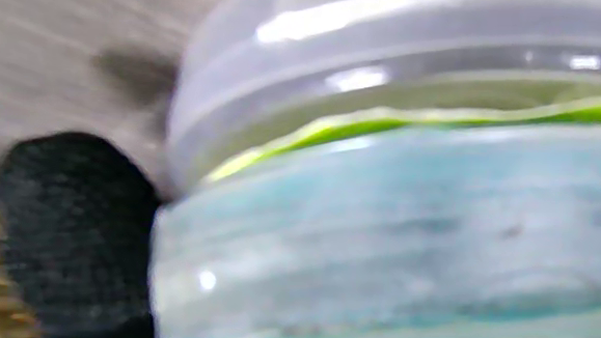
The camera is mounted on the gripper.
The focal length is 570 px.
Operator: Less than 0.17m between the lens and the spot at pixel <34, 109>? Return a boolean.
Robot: True
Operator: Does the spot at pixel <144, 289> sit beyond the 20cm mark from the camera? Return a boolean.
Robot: False
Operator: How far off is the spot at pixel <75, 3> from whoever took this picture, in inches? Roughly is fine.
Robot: 3
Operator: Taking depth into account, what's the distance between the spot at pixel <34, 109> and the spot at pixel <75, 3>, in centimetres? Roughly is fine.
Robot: 3
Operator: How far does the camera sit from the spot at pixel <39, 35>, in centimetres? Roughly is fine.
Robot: 8
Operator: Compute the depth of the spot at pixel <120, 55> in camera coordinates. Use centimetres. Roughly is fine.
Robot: 8
